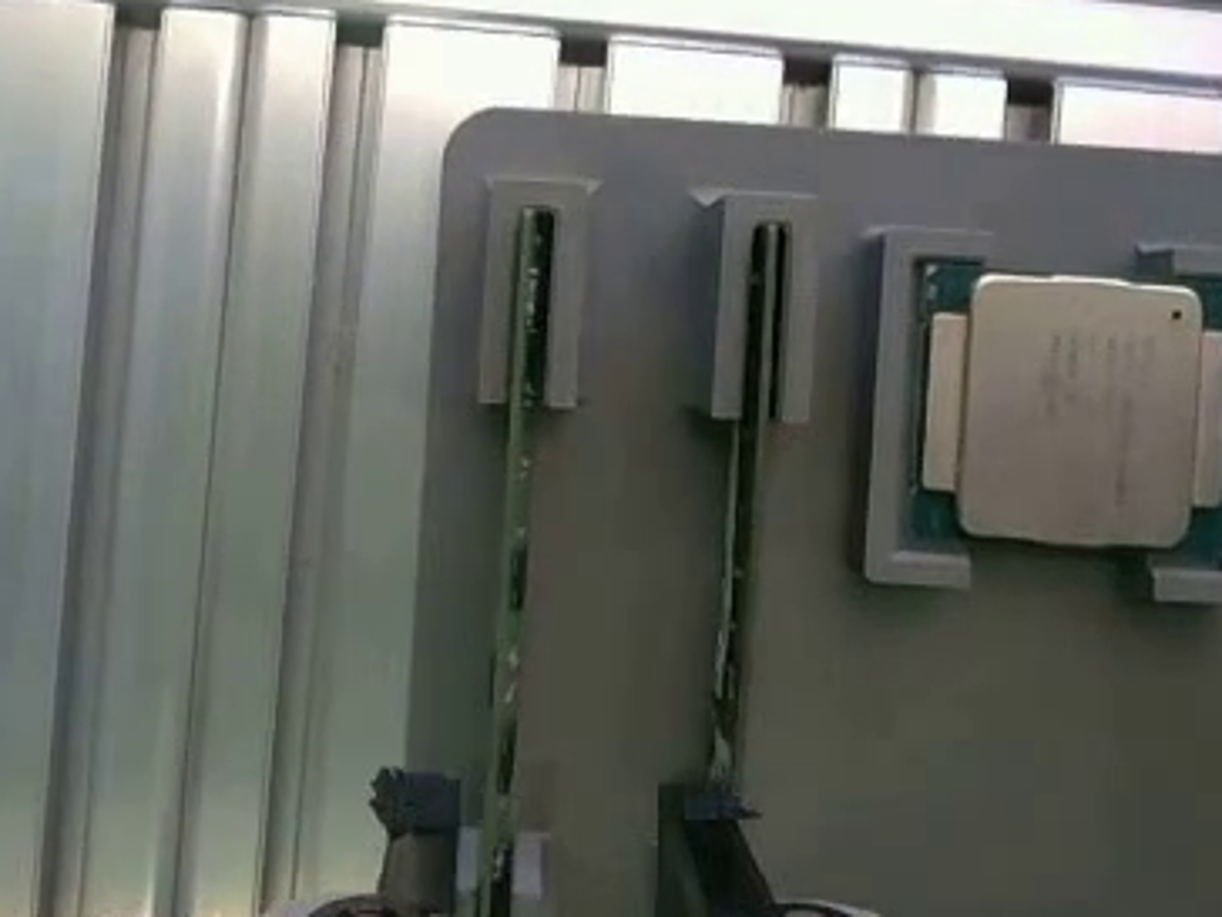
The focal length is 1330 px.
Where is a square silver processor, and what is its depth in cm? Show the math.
Location: (1082, 367)
Edges: (1074, 546), (1083, 281)
Apparent size = sqrt((1083 - 1074)^2 + (546 - 281)^2) = 265 px
True size ≈ 4.3 cm
Depth = focal length * true size / apparent size = 1330 * 4.3 / 265 = 21.6 cm
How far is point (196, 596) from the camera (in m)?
0.235
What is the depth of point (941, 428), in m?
0.214
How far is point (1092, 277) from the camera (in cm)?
22.7
